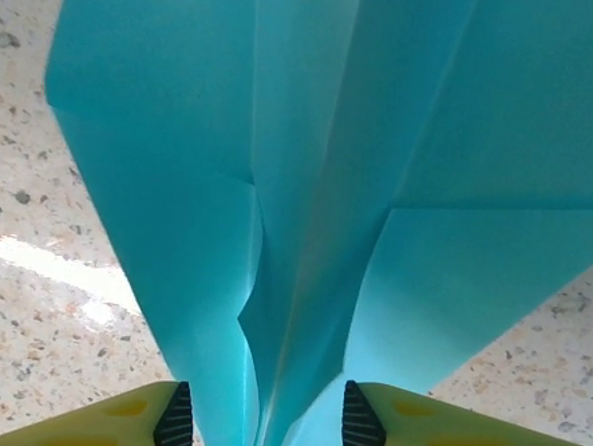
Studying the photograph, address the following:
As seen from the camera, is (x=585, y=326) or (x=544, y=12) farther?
(x=585, y=326)

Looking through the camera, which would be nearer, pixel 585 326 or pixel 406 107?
pixel 406 107

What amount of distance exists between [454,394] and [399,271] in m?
0.044

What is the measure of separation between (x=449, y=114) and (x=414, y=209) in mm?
20

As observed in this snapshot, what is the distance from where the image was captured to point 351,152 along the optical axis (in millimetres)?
101

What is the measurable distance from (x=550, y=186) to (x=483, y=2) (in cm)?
4.0

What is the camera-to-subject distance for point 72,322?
133mm

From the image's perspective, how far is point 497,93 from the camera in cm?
10.5

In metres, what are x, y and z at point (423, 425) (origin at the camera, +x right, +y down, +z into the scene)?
(0.017, 0.028, 0.073)

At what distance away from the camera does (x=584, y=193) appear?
0.114m

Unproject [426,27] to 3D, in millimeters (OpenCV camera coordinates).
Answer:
(24, -37, 99)

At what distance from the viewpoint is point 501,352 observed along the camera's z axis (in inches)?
5.16

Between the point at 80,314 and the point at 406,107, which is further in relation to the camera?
the point at 80,314

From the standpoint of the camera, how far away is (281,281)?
0.104m

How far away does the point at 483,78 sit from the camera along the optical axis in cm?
10.4

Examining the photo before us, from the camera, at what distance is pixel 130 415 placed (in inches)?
2.94

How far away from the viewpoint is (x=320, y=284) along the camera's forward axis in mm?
104

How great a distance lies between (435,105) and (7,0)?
95 mm

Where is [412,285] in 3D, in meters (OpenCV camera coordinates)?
(0.025, 0.013, 0.115)
